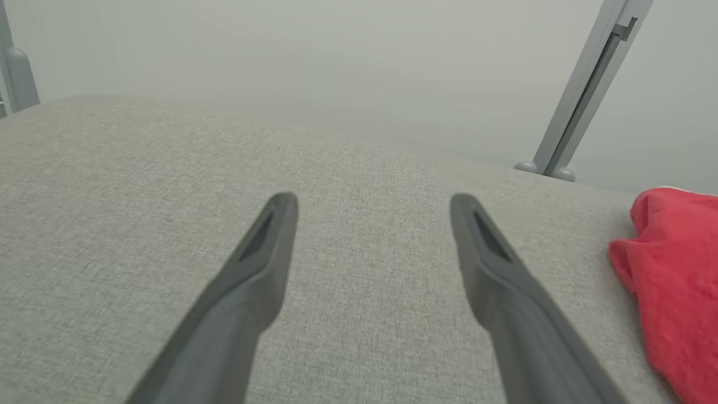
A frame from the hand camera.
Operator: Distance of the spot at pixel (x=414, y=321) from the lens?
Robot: 22.5 cm
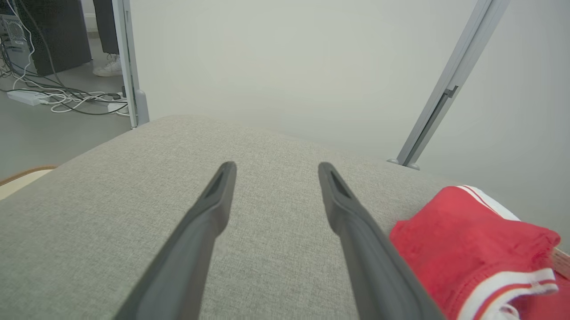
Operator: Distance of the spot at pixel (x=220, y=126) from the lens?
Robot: 45.4 cm
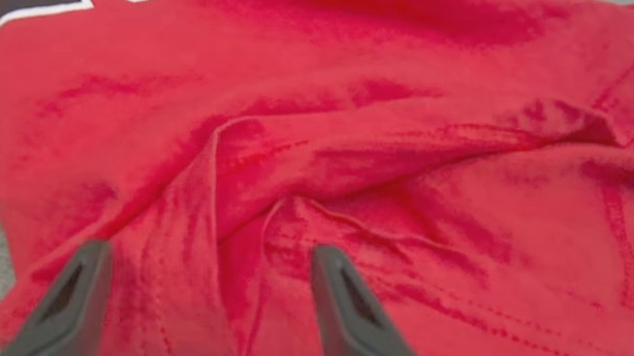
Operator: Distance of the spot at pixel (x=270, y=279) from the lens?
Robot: 12.5 cm
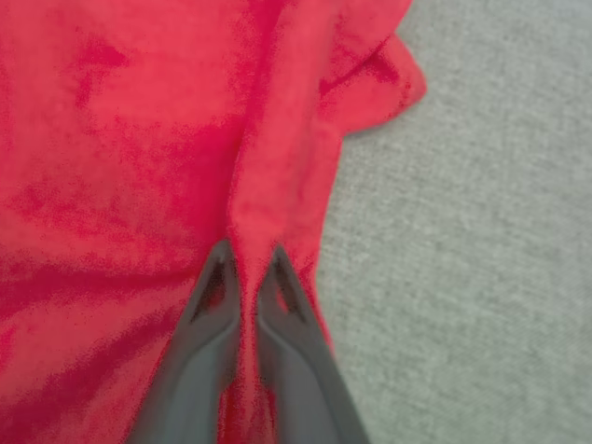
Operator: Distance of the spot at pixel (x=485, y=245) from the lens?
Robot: 11.5 cm
